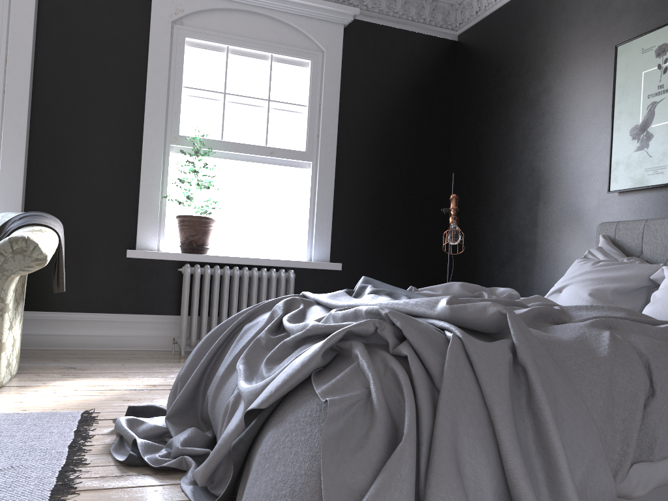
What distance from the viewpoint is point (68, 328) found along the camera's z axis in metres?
5.11

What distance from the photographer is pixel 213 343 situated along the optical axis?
2.98 m

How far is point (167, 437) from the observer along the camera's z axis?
2.65m

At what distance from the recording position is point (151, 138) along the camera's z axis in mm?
5219

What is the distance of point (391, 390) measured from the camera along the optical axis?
161 centimetres

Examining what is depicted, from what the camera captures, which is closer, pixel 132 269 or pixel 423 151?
pixel 132 269

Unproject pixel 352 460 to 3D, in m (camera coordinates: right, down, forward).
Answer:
(0.05, 0.50, 1.45)

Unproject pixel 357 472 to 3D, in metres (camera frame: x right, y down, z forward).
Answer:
(0.06, 0.52, 1.42)

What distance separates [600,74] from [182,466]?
4.04 m

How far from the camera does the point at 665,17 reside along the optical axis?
153 inches

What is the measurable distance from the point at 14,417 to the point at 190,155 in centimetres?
290

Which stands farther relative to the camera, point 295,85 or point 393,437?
point 295,85

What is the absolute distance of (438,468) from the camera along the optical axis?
1418 millimetres

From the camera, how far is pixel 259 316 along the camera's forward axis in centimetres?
290

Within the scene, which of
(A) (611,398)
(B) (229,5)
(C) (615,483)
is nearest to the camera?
(C) (615,483)

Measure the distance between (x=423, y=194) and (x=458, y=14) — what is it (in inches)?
78.8

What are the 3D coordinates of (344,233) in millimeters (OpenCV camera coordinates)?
(112, -292, 5996)

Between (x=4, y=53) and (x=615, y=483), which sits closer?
(x=615, y=483)

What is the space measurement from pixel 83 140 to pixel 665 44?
15.2 feet

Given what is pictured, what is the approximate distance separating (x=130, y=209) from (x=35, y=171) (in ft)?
2.75

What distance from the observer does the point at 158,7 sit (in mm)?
5230

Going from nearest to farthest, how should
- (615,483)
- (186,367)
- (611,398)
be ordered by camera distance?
(615,483), (611,398), (186,367)

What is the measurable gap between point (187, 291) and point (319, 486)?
12.8 feet
